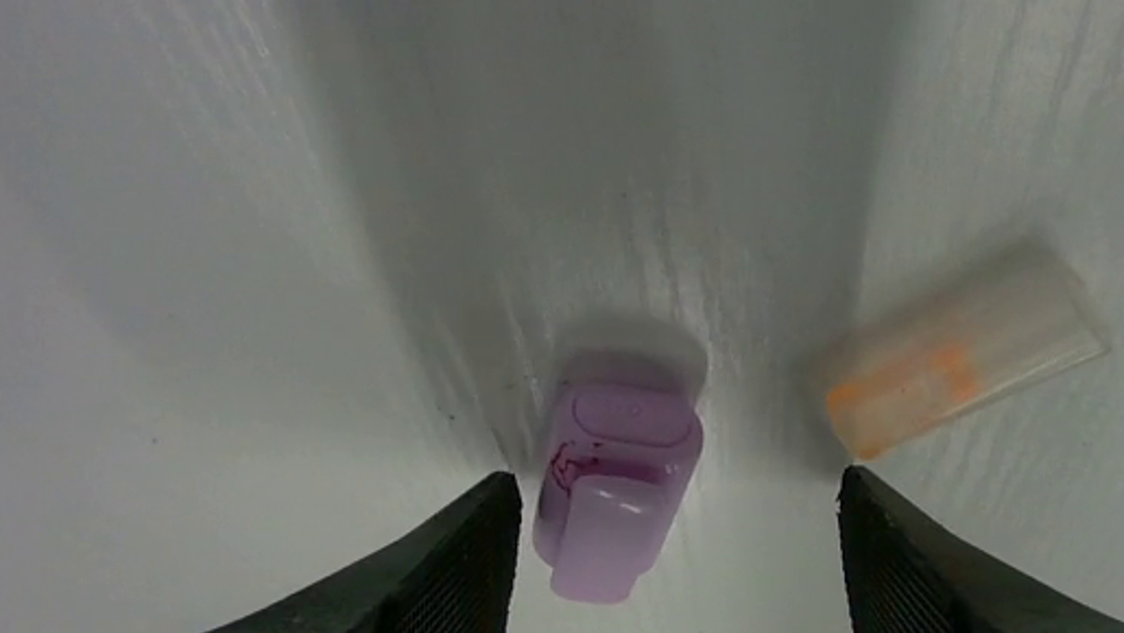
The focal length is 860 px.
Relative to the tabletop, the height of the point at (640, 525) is 1.9 cm.
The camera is 8.8 cm above the tabletop.
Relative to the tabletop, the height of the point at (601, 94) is 0.0 cm.
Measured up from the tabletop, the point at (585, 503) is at 1.8 cm.
